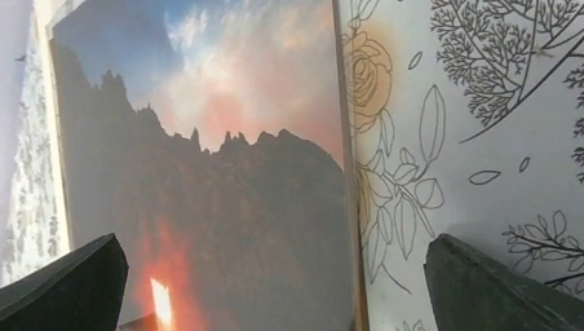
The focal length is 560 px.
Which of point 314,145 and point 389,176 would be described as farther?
point 314,145

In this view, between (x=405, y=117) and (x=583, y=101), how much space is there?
1.93 inches

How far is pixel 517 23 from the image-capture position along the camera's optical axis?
13.1 centimetres

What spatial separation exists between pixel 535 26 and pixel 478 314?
6.5 cm

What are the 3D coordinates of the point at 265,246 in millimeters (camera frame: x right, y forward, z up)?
(-10, 214, -31)

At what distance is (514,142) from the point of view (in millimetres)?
133

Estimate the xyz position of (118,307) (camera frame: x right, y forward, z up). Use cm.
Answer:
(-4.4, 14.0, -3.6)

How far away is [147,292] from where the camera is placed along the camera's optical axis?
0.309m

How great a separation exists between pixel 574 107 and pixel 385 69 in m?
0.056

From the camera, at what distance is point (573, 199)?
0.123 meters

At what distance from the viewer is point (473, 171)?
14.2cm

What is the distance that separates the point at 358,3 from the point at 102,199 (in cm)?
24.3

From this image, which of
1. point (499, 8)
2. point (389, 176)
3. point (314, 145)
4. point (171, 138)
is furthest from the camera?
point (171, 138)

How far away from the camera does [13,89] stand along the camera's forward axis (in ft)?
1.699

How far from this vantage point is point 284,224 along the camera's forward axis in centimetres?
20.3

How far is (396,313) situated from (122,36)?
0.221 metres

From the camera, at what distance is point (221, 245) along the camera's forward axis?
240mm

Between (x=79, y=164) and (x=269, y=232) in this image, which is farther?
(x=79, y=164)

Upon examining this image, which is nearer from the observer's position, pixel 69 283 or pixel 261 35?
pixel 69 283

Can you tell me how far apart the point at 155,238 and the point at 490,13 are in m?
0.213

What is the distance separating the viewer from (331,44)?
17.7cm

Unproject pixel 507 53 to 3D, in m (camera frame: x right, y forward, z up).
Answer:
(0.050, 0.133, 0.026)

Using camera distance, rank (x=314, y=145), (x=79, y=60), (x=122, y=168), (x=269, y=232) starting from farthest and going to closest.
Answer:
1. (x=79, y=60)
2. (x=122, y=168)
3. (x=269, y=232)
4. (x=314, y=145)
